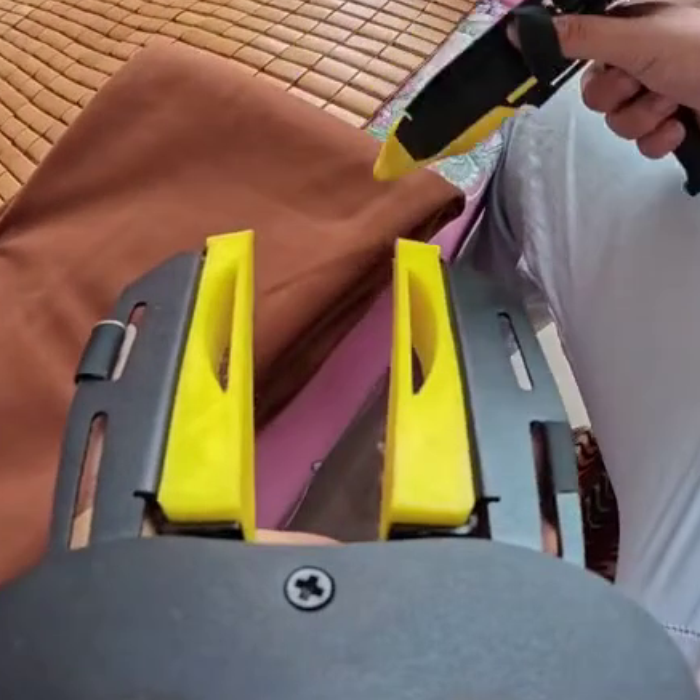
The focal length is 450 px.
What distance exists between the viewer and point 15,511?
0.229 meters

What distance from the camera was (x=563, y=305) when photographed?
0.974ft

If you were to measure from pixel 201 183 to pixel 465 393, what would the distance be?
25.2cm

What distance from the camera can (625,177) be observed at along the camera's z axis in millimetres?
239

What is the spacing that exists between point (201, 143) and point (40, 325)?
0.547ft

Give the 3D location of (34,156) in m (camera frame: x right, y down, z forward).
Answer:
(-0.307, -0.170, 0.340)

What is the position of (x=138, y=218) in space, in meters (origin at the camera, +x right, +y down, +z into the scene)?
(-0.142, -0.082, 0.271)

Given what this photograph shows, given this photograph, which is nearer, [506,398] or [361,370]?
[506,398]

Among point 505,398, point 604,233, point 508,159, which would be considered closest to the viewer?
point 505,398

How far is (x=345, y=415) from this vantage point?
290 millimetres

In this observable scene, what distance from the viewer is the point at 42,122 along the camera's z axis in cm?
35.5

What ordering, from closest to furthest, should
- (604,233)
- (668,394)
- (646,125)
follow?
(646,125), (668,394), (604,233)

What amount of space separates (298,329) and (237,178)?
112 mm

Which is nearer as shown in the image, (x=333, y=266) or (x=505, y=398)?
(x=505, y=398)

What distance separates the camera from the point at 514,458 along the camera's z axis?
75mm

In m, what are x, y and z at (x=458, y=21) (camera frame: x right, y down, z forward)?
(0.118, -0.325, 0.368)

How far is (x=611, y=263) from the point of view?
9.82 inches

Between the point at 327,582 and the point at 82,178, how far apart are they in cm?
32.9

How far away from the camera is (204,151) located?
0.907ft

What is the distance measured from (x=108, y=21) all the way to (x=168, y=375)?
0.570 m

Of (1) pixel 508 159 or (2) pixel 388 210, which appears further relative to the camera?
(1) pixel 508 159

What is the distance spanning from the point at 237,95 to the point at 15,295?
21.7 cm

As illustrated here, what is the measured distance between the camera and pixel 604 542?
274 millimetres
